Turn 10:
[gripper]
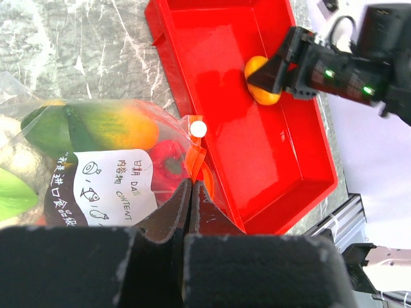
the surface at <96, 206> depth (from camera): 19.6 centimeters
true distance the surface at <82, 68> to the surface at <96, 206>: 23.0 centimeters
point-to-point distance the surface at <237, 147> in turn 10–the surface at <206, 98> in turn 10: 10.9 centimeters
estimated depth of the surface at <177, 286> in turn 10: 6.6 centimeters
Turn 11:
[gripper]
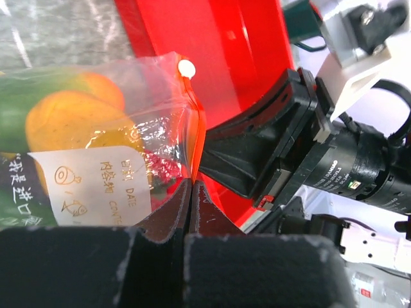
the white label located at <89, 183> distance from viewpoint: 14.7 centimeters
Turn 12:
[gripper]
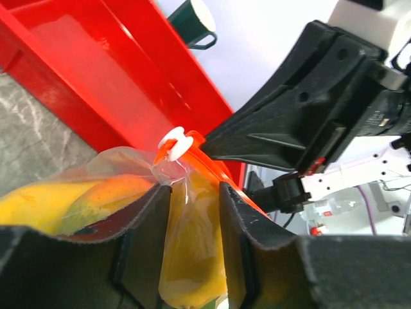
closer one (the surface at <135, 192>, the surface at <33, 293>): the surface at <33, 293>
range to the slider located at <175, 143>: 15.8 centimeters
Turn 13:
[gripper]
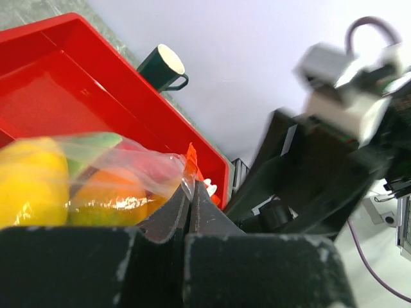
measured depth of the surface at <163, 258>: 4.7 centimeters
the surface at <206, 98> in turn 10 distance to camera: 44.7 centimeters
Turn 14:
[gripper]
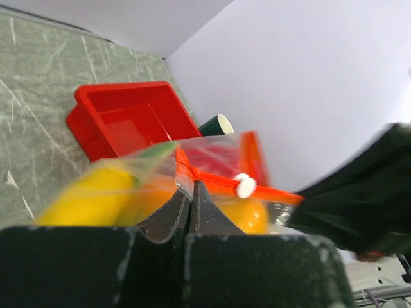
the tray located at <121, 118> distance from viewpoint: 54.1 centimeters
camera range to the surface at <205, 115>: 88.8 centimeters
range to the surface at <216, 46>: 81.8 centimeters
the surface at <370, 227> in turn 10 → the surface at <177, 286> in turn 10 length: 86.9 centimeters
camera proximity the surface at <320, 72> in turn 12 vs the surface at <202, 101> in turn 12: the surface at <320, 72> in turn 12
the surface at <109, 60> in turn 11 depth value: 32.0 centimeters
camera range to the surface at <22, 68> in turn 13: 39.0 centimeters
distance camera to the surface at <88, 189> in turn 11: 14.6 centimeters
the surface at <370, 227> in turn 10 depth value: 74.8 centimeters
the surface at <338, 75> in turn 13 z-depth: 16.8 centimeters
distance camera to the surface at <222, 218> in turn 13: 8.8 centimeters
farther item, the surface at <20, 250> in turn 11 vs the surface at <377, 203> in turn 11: the surface at <377, 203> in turn 11
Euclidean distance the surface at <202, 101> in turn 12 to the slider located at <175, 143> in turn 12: 40.9 centimeters
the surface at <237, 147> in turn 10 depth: 48.1 centimeters
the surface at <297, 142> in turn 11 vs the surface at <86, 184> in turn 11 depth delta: 3.3 centimeters
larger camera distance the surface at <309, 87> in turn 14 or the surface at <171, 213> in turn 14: the surface at <309, 87> in turn 14
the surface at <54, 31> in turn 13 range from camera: 39.6 centimeters
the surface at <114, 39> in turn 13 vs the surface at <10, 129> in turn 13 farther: the surface at <114, 39> in turn 13
